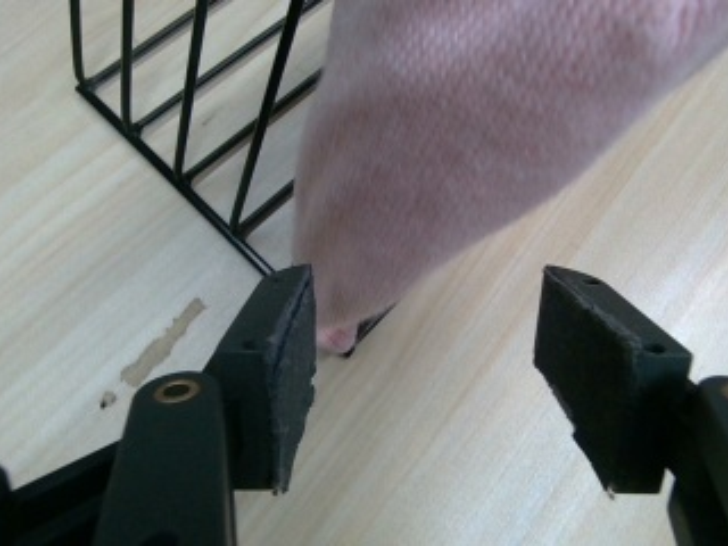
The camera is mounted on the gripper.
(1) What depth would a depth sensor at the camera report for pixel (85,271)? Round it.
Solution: 19 cm.
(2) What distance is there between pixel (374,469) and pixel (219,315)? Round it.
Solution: 8 cm.
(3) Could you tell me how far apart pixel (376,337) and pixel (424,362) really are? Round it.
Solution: 2 cm.
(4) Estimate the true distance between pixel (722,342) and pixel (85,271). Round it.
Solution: 26 cm.
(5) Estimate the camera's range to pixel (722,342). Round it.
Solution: 20 cm.
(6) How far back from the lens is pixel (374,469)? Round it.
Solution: 18 cm.
